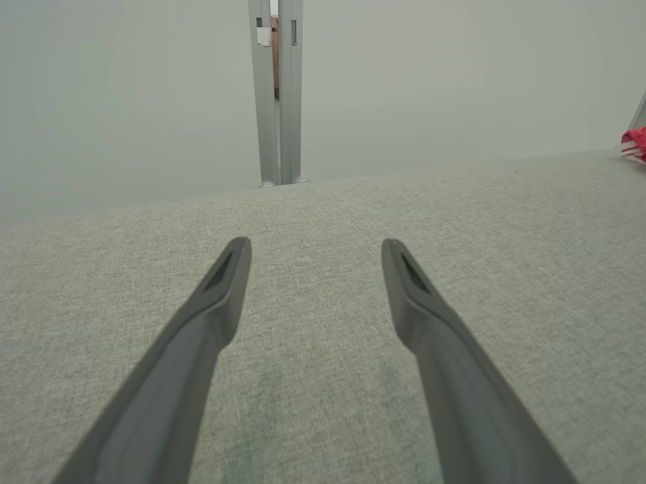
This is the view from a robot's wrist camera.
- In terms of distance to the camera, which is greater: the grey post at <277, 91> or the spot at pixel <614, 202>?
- the grey post at <277, 91>
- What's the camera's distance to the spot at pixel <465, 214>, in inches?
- about 9.9 inches
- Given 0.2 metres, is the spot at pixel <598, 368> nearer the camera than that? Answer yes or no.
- yes
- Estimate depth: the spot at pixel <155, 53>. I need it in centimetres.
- about 44.4 centimetres
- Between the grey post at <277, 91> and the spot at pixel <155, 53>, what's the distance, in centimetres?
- about 19.3 centimetres
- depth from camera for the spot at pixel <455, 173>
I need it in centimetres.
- about 33.6 centimetres
